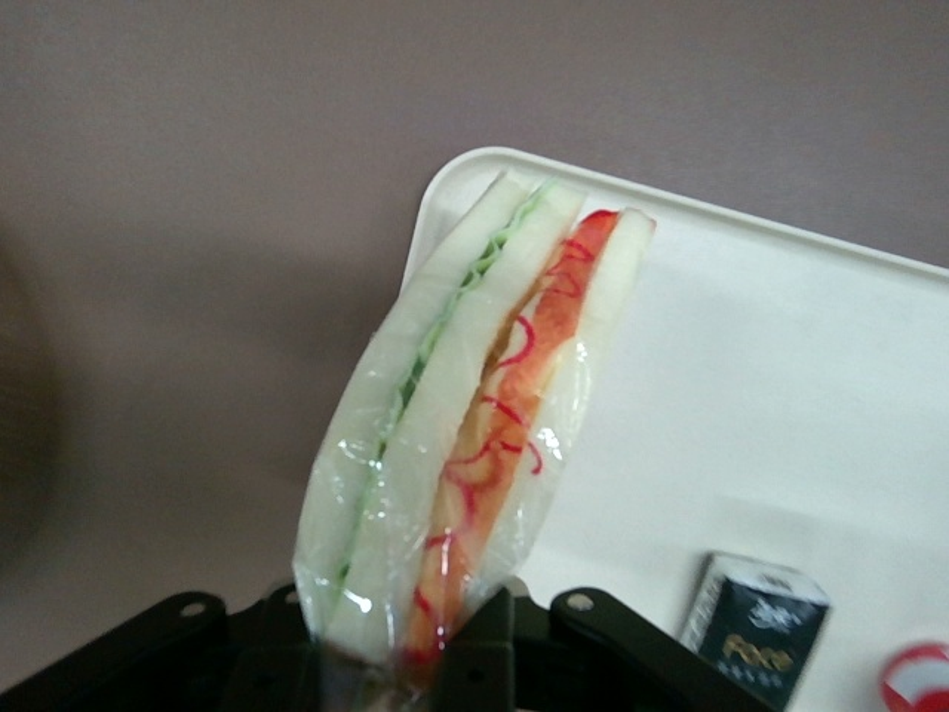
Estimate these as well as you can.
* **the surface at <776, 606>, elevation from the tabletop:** 2.0 cm
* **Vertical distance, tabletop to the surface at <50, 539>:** 0.0 cm
